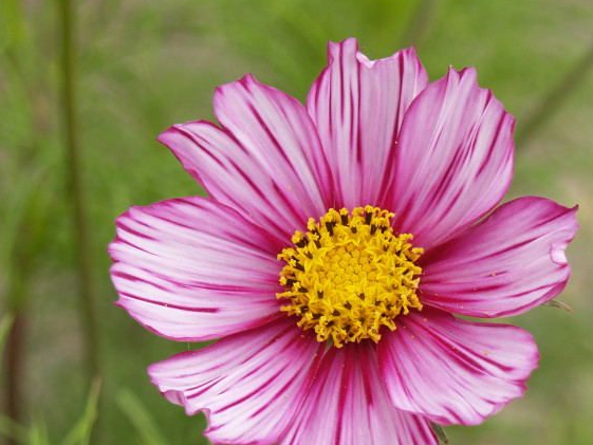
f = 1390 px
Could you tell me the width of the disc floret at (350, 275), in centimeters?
Roughly 2.0 centimeters

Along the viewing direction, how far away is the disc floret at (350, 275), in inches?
Roughly 8.0 inches

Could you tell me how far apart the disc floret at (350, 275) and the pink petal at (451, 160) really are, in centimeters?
Roughly 2.3 centimeters

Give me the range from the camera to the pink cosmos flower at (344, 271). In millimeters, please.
Roughly 204 millimeters

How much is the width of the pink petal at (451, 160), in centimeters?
Roughly 1.6 centimeters

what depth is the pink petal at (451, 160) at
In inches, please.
Roughly 7.7 inches

